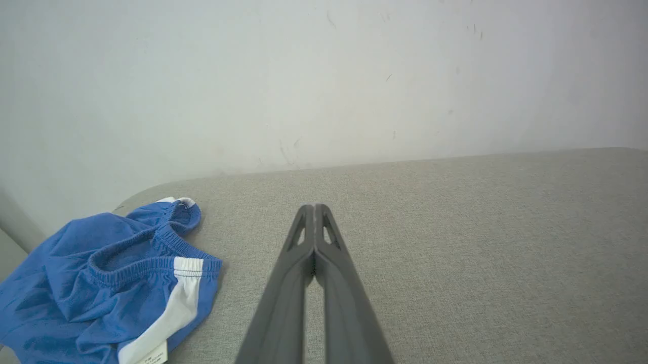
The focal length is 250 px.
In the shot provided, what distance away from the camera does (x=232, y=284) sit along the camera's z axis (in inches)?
9.83

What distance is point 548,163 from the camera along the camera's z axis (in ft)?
1.418

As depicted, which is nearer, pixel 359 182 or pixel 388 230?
pixel 388 230

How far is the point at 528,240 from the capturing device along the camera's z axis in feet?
0.890

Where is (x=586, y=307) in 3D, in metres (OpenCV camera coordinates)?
(0.239, 0.117, 0.208)

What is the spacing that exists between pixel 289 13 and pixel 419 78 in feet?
0.935

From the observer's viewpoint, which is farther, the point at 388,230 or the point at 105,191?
the point at 105,191

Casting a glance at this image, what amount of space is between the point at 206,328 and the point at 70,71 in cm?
55.7

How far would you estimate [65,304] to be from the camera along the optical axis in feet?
0.657

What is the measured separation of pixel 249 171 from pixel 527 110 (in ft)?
2.232

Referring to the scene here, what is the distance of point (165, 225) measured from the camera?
274 mm

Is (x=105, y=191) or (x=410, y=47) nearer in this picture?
(x=410, y=47)

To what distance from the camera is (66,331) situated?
191 millimetres

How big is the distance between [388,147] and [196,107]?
43.3 centimetres

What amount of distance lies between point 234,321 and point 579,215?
423 millimetres

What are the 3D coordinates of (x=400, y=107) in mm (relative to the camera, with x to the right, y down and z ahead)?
(174, -151, 548)

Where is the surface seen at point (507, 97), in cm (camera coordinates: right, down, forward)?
(42.1, -17.8, 55.1)

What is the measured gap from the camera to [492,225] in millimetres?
294

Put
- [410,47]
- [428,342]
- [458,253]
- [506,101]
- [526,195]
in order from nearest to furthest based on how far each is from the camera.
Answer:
[428,342]
[458,253]
[526,195]
[410,47]
[506,101]

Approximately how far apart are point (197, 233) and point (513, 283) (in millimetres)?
352

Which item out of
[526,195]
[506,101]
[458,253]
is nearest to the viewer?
[458,253]

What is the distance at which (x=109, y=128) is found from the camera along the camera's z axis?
0.522m

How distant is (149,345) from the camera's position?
0.596 feet
